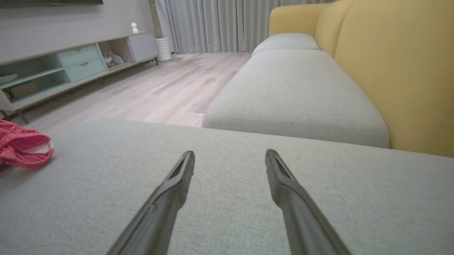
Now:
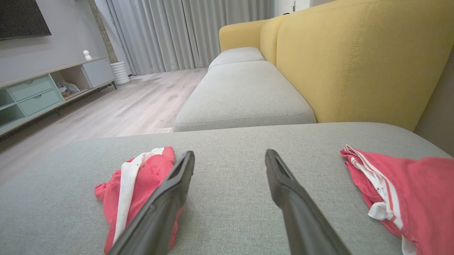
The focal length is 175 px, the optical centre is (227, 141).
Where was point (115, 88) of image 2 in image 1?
[156, 64]
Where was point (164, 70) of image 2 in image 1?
[206, 50]
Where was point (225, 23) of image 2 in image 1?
[278, 4]
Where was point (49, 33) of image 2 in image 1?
[101, 2]
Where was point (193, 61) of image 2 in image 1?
[237, 44]
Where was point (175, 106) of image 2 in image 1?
[210, 90]
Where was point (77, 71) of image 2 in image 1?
[123, 43]
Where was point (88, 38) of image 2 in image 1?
[138, 10]
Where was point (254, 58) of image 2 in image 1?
[308, 46]
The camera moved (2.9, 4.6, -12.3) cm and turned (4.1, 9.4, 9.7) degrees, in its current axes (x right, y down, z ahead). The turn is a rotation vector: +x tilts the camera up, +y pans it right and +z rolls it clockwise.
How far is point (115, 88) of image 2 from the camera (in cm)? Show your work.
In image 1: (156, 64)
Lens distortion: small
Corrected for the turn = (156, 64) rotated by (-4.1, -9.4, -9.7) degrees = (110, 88)
Parallax in x = 110 - 115 = -5 px, too small to triangulate
Depth by eye ≈ 280.8 cm
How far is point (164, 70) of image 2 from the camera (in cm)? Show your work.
In image 1: (206, 50)
Lens distortion: small
Corrected for the turn = (206, 50) rotated by (-4.1, -9.4, -9.7) degrees = (163, 69)
Parallax in x = 163 - 164 = -1 px, too small to triangulate
Depth by eye ≈ 364.0 cm
